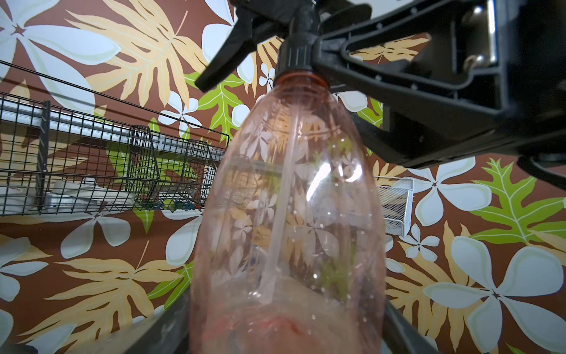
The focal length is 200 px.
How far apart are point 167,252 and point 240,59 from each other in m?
0.526

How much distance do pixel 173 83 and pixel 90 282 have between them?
1.383ft

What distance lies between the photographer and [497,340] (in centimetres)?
47.9

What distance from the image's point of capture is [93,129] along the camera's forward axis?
0.336 metres

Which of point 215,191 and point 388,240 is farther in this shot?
point 388,240

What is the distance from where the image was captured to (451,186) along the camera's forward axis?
54.4 centimetres

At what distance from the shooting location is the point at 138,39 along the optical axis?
0.392 m

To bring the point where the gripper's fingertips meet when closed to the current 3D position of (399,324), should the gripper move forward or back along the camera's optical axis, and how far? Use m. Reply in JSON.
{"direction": "back", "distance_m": 0.030}

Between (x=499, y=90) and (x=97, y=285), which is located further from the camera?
(x=97, y=285)

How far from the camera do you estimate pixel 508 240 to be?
0.476 meters

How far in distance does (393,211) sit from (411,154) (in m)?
0.576

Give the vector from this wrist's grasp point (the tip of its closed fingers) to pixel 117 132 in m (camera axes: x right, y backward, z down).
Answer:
(-0.301, -0.266, -0.123)

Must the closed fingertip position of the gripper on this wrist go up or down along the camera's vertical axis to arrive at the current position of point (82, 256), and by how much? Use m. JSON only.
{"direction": "down", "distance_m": 0.095}

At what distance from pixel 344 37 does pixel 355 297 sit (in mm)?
102

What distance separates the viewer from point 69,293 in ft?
1.217

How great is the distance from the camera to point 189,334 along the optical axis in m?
0.066

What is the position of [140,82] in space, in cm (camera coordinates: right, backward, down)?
(-28.9, -40.5, -17.7)

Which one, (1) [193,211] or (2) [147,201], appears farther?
(1) [193,211]

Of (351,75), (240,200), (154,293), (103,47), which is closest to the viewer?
(240,200)

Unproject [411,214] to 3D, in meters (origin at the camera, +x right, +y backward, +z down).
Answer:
(0.391, -0.598, 0.113)

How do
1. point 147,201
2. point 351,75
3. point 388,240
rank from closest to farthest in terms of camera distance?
point 351,75, point 147,201, point 388,240

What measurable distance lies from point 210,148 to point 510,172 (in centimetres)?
74.6

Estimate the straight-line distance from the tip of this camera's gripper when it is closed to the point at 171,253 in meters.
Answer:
0.529

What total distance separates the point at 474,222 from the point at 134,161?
2.716ft

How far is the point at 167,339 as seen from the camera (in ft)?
0.203

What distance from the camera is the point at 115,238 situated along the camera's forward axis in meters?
0.414

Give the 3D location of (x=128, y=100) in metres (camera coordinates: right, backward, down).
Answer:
(-0.304, -0.392, -0.139)
